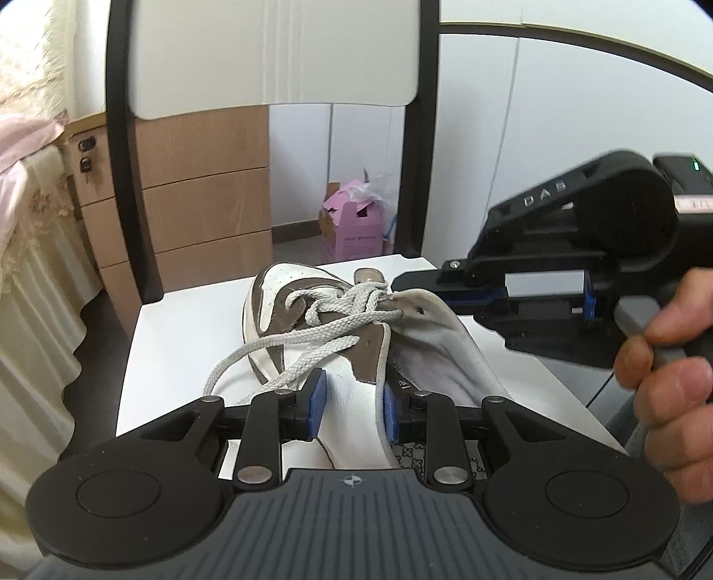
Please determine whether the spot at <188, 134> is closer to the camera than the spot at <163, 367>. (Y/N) N
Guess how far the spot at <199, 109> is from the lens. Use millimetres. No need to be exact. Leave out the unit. 248
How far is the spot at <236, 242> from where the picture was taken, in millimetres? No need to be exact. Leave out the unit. 693
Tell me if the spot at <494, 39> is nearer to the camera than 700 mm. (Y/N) Y
